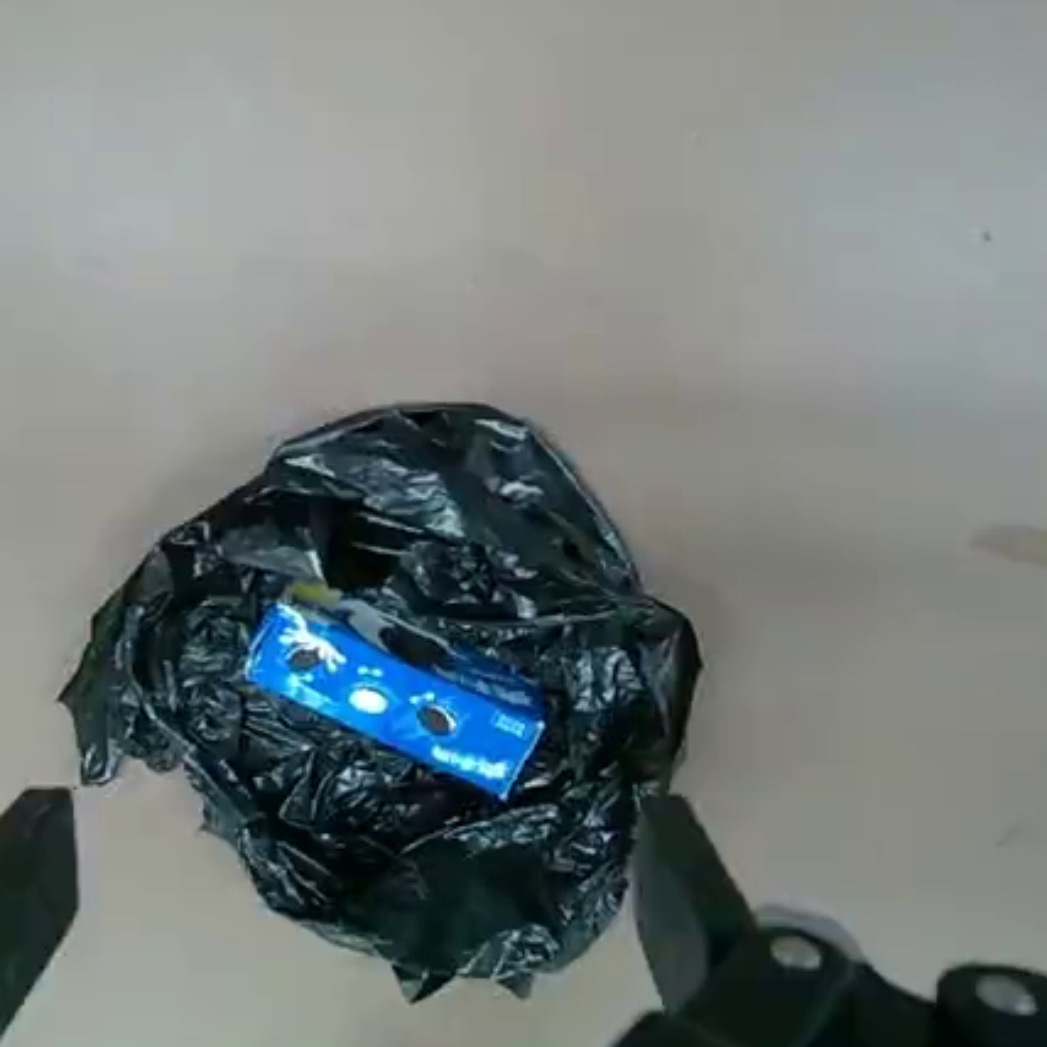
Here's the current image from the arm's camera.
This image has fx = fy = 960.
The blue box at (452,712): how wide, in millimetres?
69 millimetres
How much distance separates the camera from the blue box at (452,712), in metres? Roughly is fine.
0.57 metres
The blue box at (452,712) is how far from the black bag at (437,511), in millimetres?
137 millimetres
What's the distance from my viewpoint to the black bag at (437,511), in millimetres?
504 millimetres
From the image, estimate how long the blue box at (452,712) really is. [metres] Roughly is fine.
0.18 metres
